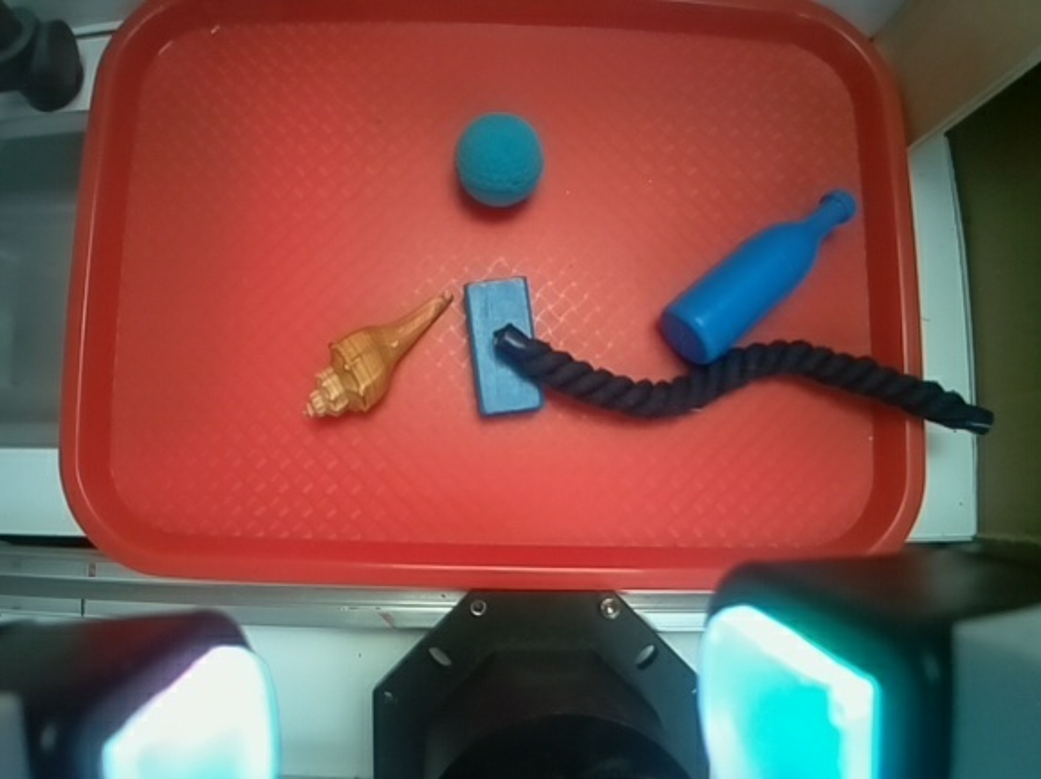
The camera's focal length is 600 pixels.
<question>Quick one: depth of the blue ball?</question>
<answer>10.3 inches.</answer>
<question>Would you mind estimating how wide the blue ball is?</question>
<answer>1.5 inches.</answer>
